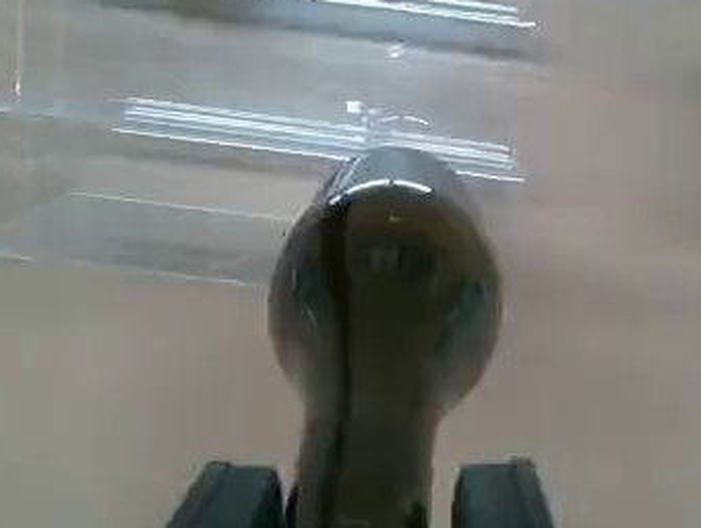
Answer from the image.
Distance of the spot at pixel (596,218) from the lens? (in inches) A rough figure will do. 21in
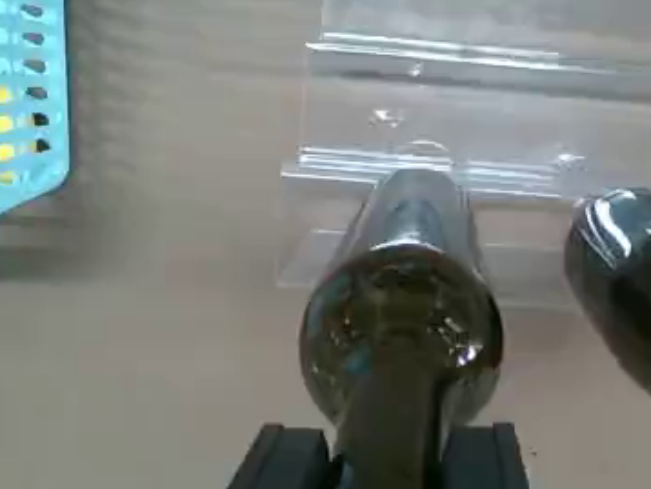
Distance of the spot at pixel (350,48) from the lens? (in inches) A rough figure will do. 22in
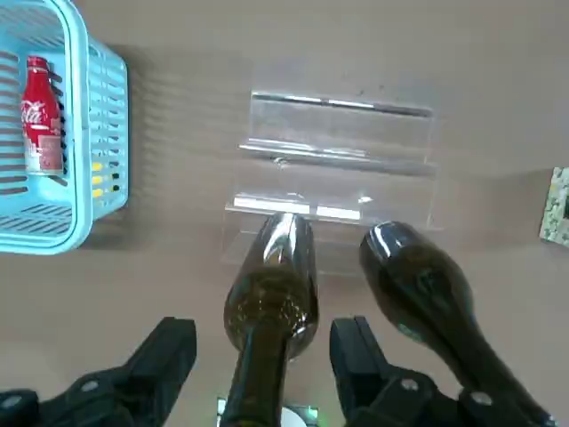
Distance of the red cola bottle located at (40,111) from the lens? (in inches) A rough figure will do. 21in
